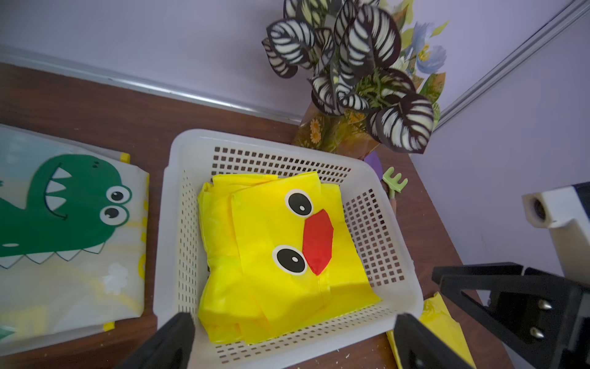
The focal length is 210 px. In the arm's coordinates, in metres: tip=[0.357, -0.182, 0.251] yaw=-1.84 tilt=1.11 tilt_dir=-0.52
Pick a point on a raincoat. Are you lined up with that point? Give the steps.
Raincoat: at (261, 223)
Where the gripper would land if it went straight down: (222, 333)
Offset right in the picture ≈ 0.034 m
Offset up in the picture ≈ 0.137 m
Picture right, in the arm's axes = (cos(yaw), sin(yaw)) = (cos(-1.84), sin(-1.84)) = (-0.266, -0.964)
Picture up, in the arm's axes = (-sin(yaw), cos(yaw)) = (0.964, -0.266)
Move = offset right × picture right + offset up × picture up = 0.034 × (-0.266, -0.964) + 0.137 × (0.964, -0.266) = (0.123, -0.069) m
New position = tip + move = (0.357, -0.182) + (0.123, -0.069) = (0.480, -0.251) m
Length of the move = √(0.123² + (-0.069)²) = 0.141 m
Lined up (within 0.02 m)? 0.141 ≥ 0.02, so no
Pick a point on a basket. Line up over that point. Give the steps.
Basket: at (164, 223)
Where the gripper would land if it went straight down: (222, 333)
Offset right in the picture ≈ -0.083 m
Offset up in the picture ≈ 0.085 m
Picture right, in the arm's axes = (cos(yaw), sin(yaw)) = (cos(-1.84), sin(-1.84)) = (-0.266, -0.964)
Picture up, in the arm's axes = (-sin(yaw), cos(yaw)) = (0.964, -0.266)
Move = offset right × picture right + offset up × picture up = -0.083 × (-0.266, -0.964) + 0.085 × (0.964, -0.266) = (0.104, 0.057) m
New position = tip + move = (0.357, -0.182) + (0.104, 0.057) = (0.461, -0.125) m
Length of the move = √(0.104² + 0.057²) = 0.119 m
Lined up already (within 0.02 m)? 0.119 ≥ 0.02, so no
